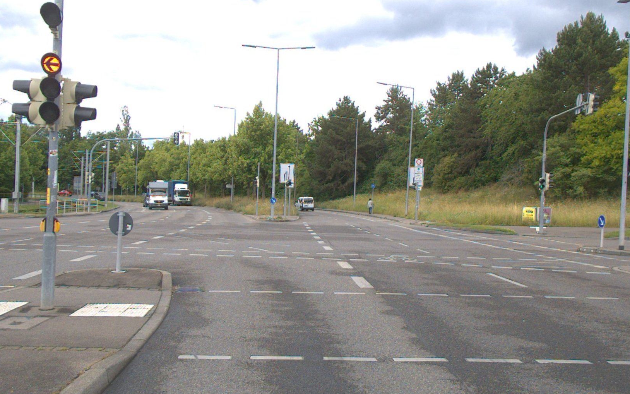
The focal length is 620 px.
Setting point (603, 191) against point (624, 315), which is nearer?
point (624, 315)

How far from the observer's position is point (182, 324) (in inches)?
291

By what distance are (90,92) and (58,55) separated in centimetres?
59

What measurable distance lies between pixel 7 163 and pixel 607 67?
6670 centimetres

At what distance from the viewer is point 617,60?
172 ft

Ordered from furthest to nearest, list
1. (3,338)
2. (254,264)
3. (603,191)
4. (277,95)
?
(603,191), (277,95), (254,264), (3,338)

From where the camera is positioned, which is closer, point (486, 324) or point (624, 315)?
point (486, 324)

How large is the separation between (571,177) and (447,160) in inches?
935

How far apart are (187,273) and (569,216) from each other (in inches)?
1256

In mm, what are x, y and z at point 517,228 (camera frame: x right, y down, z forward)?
(11655, 1730, 36118)

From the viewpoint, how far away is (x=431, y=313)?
8491mm

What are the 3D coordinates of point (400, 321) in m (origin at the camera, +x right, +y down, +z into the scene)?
(1.08, 1.49, 7.88)

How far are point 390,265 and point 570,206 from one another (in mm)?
37579

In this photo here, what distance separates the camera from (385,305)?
892 centimetres

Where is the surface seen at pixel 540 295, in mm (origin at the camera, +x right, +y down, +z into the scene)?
(3721, 1556, 10391)

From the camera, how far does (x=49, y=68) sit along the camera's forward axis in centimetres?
756

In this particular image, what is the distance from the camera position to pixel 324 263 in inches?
578

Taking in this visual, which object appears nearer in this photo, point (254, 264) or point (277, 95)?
point (254, 264)

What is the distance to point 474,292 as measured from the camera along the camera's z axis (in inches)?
415

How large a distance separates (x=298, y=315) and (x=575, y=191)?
152 ft

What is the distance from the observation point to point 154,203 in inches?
2619

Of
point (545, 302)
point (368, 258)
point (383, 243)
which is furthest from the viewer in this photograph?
point (383, 243)

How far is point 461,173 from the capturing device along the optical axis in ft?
238
